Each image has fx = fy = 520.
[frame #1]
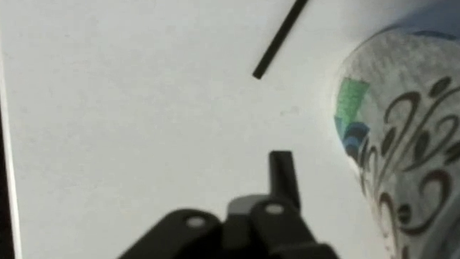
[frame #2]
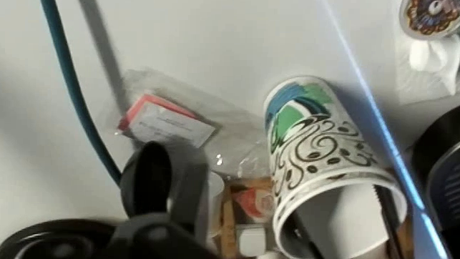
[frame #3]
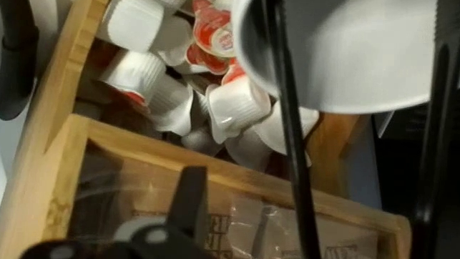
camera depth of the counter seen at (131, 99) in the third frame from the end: 8.2 inches.
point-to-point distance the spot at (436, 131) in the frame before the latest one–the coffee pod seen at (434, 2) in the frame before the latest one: 6.4 inches.
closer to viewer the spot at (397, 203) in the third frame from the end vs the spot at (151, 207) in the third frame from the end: The spot at (397, 203) in the third frame from the end.
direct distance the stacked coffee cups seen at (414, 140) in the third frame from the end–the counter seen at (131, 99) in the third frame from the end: 4.6 inches.
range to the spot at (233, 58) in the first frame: 8.0 inches.
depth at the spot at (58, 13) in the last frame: 13.2 inches.
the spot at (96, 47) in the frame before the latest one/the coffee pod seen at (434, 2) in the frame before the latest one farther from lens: The spot at (96, 47) in the frame before the latest one.
